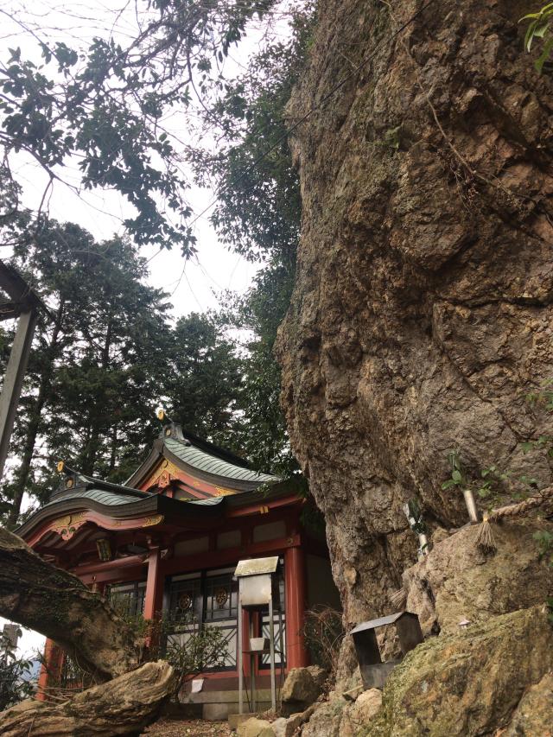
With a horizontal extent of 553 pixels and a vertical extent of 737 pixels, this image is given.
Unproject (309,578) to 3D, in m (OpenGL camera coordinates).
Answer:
(0.62, -3.92, -9.78)

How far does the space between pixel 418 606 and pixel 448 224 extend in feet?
10.4

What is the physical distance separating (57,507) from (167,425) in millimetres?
3761

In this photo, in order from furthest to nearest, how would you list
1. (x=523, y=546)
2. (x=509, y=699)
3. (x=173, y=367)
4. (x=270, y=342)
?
(x=173, y=367) > (x=270, y=342) > (x=523, y=546) > (x=509, y=699)

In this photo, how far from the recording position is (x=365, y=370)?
5707 millimetres

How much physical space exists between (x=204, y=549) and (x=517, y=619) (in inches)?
344

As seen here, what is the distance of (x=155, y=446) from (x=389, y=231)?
9.06 metres

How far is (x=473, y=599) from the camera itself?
330cm

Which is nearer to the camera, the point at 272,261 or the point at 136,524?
the point at 136,524

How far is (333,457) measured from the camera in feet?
20.6

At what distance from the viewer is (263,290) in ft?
47.3

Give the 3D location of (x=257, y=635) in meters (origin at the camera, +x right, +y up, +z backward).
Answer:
(-0.34, -4.70, -9.21)

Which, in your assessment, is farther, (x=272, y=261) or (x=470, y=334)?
(x=272, y=261)

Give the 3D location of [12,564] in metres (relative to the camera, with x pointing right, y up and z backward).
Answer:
(-2.21, -1.64, -4.38)

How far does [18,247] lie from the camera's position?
5.20 metres

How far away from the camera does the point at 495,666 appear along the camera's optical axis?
2559mm

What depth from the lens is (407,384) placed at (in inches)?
201

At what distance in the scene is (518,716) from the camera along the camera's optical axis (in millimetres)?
2398

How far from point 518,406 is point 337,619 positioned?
5650mm

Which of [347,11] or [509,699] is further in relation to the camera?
[347,11]

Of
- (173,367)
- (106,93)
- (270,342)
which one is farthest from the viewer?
(173,367)

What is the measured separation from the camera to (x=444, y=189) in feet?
15.4

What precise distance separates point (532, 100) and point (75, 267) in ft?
66.5
